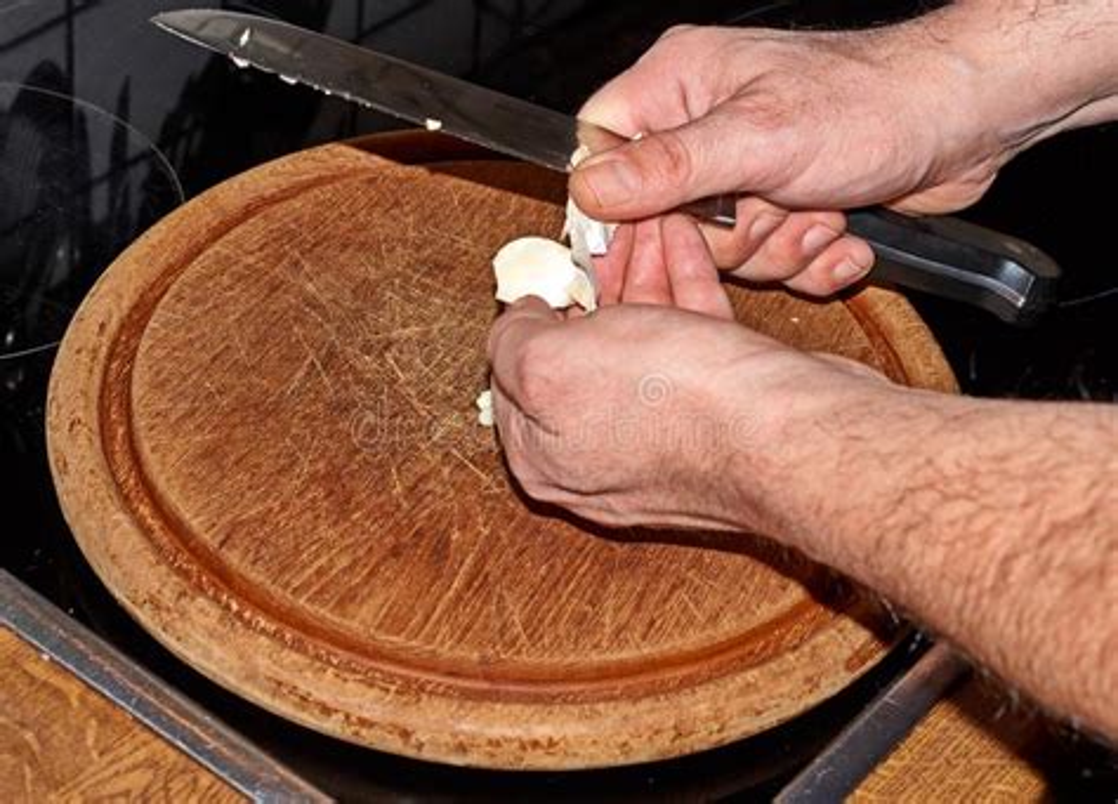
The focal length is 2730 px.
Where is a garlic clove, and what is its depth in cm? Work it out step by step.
Pixel: (538, 272)
Edges: (494, 260), (593, 293)
Span in pixels = sqrt((593 - 494)^2 + (293 - 260)^2) = 104 px
True span: about 3.3 cm
Depth = focal length * true span / span in pixels = 2730 * 3.3 / 104 = 86.6 cm
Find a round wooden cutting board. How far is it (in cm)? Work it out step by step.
Pixel: (397, 496)
Edges: (86, 312), (829, 694)
Span in pixels = sqrt((829 - 86)^2 + (694 - 312)^2) = 835 px
True span: about 25.8 cm
Depth = focal length * true span / span in pixels = 2730 * 25.8 / 835 = 84.4 cm
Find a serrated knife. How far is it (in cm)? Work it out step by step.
Pixel: (555, 145)
Edges: (159, 17), (1050, 293)
Span in pixels = sqrt((1050 - 159)^2 + (293 - 17)^2) = 933 px
True span: about 29.5 cm
Depth = focal length * true span / span in pixels = 2730 * 29.5 / 933 = 86.3 cm
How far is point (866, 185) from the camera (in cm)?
87.3
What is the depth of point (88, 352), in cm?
87.0
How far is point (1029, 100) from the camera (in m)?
0.885
